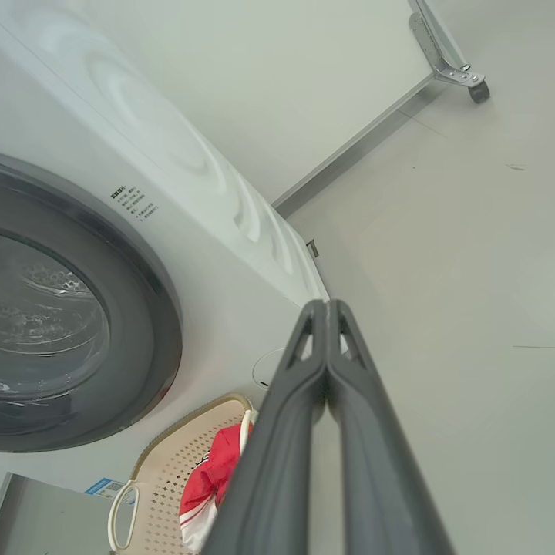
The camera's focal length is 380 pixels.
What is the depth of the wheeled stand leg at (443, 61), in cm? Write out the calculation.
Real size: about 26.9 cm
Edges: (410, 27), (483, 101)
Size in the image = sqrt((483 - 410)^2 + (101 - 27)^2) = 104 px
Distance = focal length * real size / size in the image = 380 * 26.9 / 104 = 98.3 cm
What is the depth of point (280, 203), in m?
1.233
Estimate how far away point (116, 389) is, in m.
0.581
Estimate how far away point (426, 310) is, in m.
0.688
